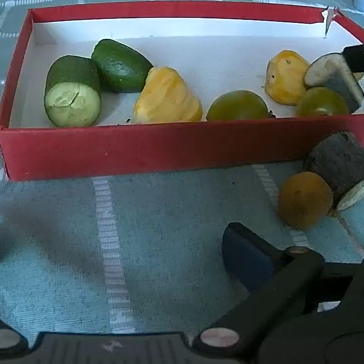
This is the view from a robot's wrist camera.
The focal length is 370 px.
<question>Range to the brown fruit @ (x=305, y=200), in inches?</question>
<answer>about 6.7 in</answer>
<question>In this picture, how far from the camera is the surface at (x=64, y=193), in inches?</question>
<answer>about 7.0 in</answer>
<question>How much greater is the camera distance to the surface at (x=326, y=76) than to the round green fruit @ (x=237, y=105), in inches?</question>
<answer>about 1.3 in</answer>
<question>Find the distance between the yellow segment @ (x=167, y=97) and the camera. Give it in inches.</question>
<answer>about 8.0 in</answer>
<question>Depth of the surface at (x=335, y=76) from the viewer, in inches?</question>
<answer>about 9.0 in</answer>
<question>How far does the surface at (x=139, y=222) lie from the point of view of this shot, in inches?</question>
<answer>about 6.8 in</answer>
<question>What's the range from the camera to the surface at (x=276, y=216), in inches?</question>
<answer>about 7.3 in</answer>
<question>Tell me the distance from the camera to the surface at (x=46, y=259). Give it in inches.</question>
<answer>about 5.8 in</answer>
